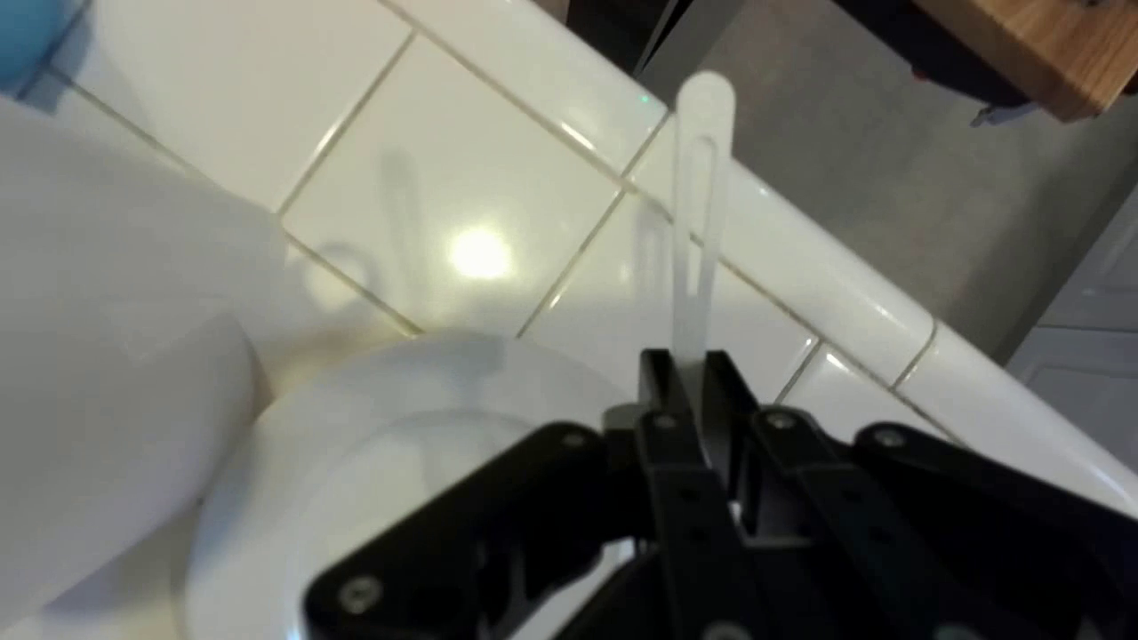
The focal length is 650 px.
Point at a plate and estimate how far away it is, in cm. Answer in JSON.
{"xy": [396, 423], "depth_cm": 27.3}
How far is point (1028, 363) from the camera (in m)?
1.183
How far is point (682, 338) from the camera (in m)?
0.169
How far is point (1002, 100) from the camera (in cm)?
42.8
